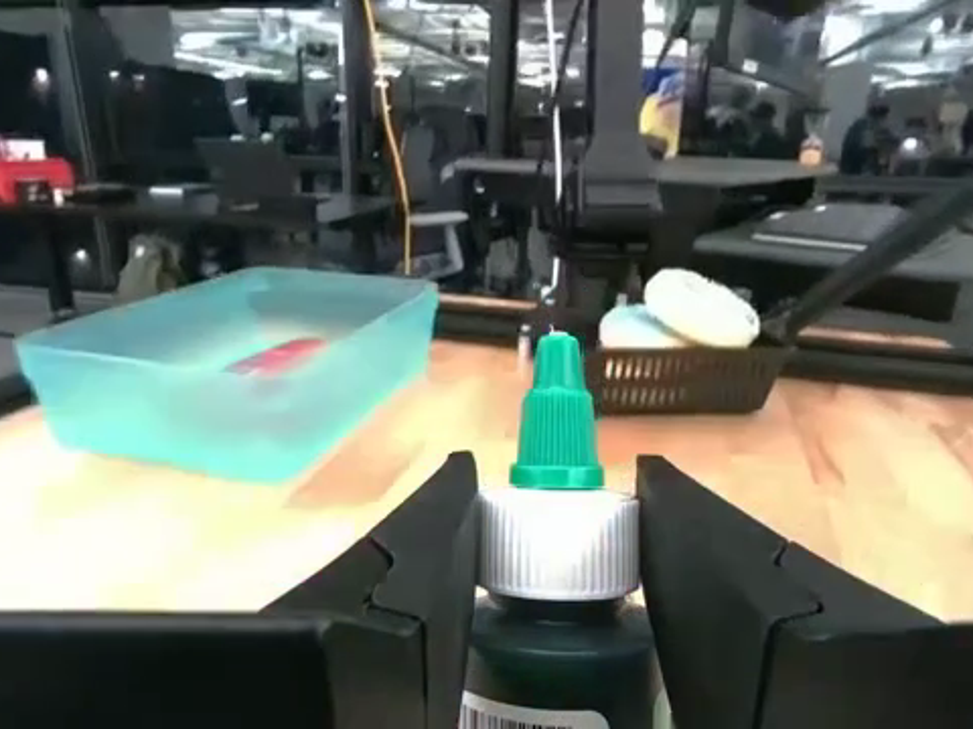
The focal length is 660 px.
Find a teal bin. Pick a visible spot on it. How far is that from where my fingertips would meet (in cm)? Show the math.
Where the fingertips would meet: pixel (551, 485), depth ≈ 11.0 cm
Teal bin: pixel (140, 393), depth ≈ 36.2 cm
Ahead = object depth − fingertip depth = 36.2 − 11.0 = 25.2 cm
Right of the fingertips ≈ -20.4 cm
Down from the fingertips ≈ -0.6 cm
Total distance = √(ahead² + right² + down²) = √(25.2² + (-20.4)² + (-0.6)²) = 32.4 cm
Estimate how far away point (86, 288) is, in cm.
375.8
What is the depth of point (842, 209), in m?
0.998
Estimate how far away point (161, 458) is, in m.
0.376
